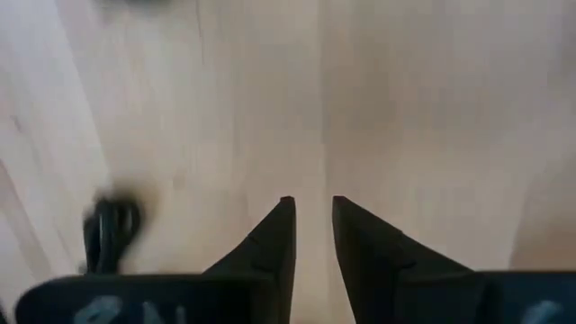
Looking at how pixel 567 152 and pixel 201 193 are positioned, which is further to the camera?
pixel 201 193

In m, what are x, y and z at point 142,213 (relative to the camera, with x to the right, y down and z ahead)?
(-0.099, 0.036, 0.199)

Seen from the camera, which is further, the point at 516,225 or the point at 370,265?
the point at 516,225

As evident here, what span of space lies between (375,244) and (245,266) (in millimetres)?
32

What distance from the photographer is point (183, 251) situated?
0.203m

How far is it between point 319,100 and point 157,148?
0.103 meters

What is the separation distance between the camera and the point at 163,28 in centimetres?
14.8

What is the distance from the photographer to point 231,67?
14.7 centimetres

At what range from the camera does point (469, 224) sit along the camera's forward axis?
0.483ft

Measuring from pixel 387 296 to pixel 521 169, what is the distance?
113 mm

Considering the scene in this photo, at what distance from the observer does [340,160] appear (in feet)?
0.496

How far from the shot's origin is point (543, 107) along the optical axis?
12.1cm

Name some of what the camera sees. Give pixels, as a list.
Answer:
- mid-table cable [112,233]

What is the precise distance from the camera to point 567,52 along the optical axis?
0.371 ft

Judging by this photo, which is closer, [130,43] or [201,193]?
[130,43]

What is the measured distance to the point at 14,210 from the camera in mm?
233

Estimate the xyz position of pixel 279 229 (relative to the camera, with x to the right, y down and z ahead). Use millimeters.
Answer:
(-2, 18, 78)

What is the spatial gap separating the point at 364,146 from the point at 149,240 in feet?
0.536
